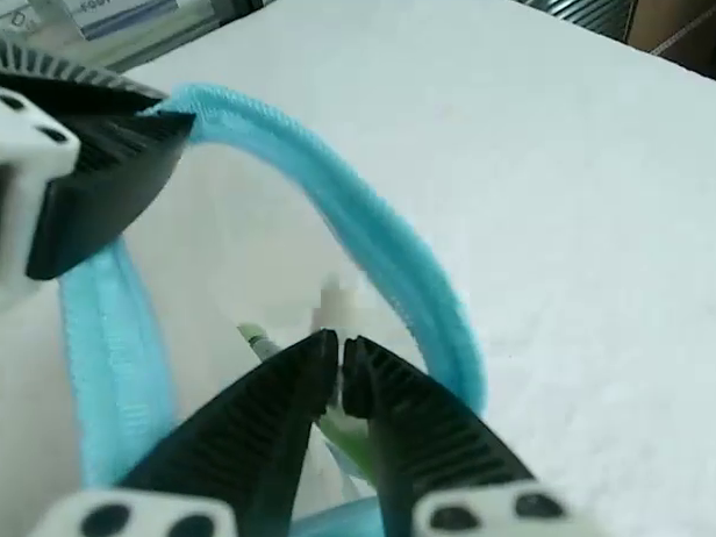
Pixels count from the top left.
The depth of point (510,278) is 13 in.
Looking at point (691,358) and point (291,79), the one further back is point (291,79).
The direct distance between point (691,358) and point (548,372) works out to 3 in.
The Euclidean distance from point (15,513) to point (265,425) measures 11 in.
Of point (548,372) and point (265,425), the one nearer the lens is point (265,425).
Comparing point (15,513) and point (410,57), the smaller distance from the camera belongs to point (15,513).
